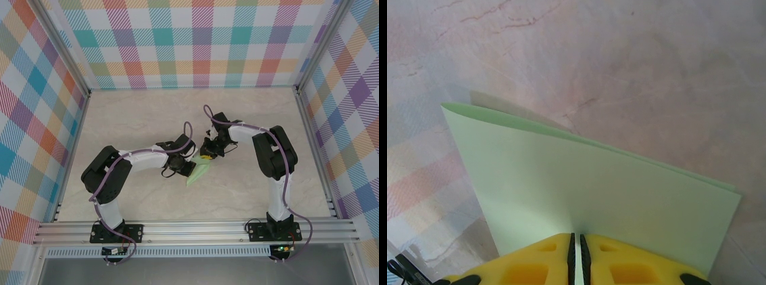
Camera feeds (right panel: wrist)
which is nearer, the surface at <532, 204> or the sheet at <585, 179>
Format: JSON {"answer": "sheet at <585, 179>"}
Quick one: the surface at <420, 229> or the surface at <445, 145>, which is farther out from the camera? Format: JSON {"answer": "surface at <420, 229>"}
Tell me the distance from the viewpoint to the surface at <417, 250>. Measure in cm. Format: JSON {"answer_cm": 33.7}
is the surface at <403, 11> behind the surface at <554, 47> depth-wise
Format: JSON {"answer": true}
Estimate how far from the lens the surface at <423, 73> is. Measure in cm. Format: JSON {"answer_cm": 10.4}
